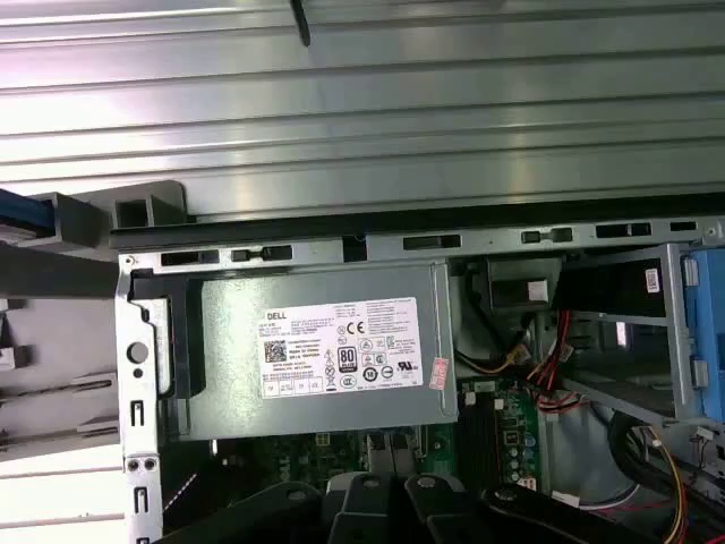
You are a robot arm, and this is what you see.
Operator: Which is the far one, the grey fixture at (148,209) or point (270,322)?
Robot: grey fixture at (148,209)
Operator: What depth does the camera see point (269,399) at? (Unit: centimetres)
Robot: 21.4
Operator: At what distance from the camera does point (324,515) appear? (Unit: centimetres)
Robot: 9.9
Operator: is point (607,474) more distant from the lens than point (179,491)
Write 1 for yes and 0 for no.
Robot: 1
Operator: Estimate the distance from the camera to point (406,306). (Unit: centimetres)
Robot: 21.7
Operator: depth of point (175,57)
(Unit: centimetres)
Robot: 38.2
